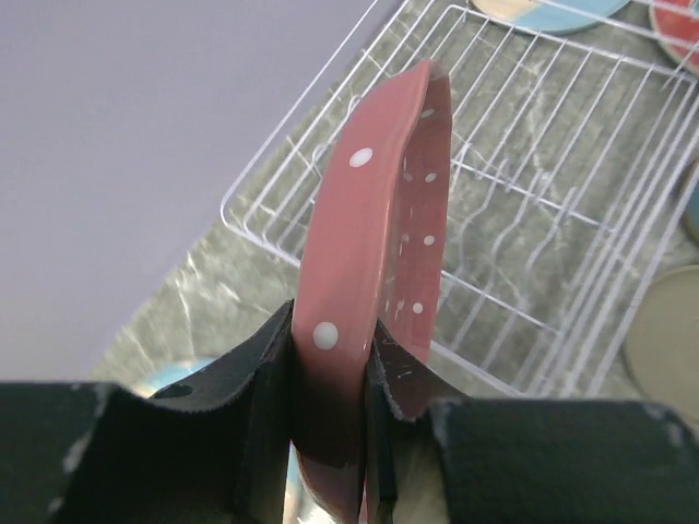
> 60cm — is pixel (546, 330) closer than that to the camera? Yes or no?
yes
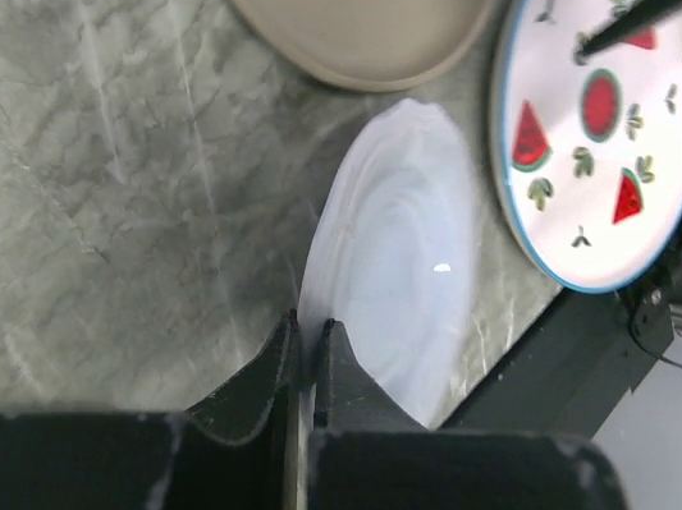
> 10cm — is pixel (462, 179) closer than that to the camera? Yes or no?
no
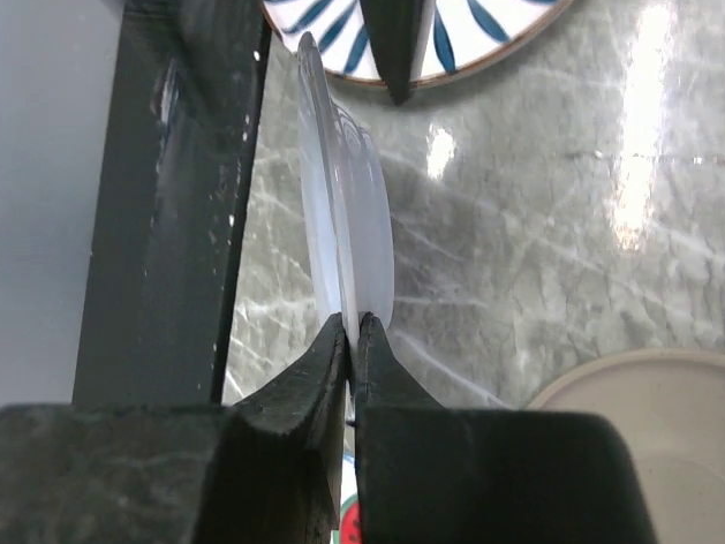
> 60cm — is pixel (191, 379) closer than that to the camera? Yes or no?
yes
